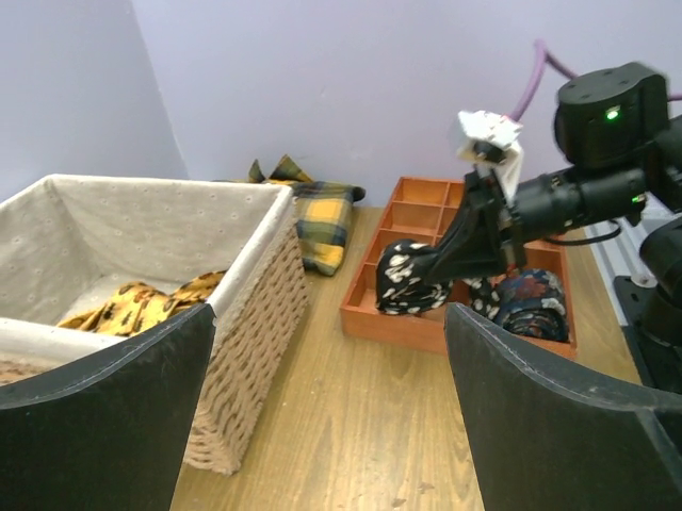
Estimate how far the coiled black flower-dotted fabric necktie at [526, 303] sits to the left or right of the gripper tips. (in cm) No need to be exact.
20 cm right
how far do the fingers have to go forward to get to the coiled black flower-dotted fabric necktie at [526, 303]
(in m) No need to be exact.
0.17 m
